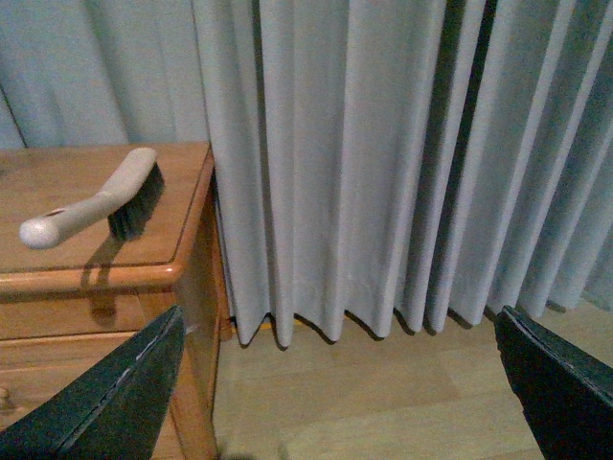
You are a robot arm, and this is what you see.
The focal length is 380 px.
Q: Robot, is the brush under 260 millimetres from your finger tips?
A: Nope.
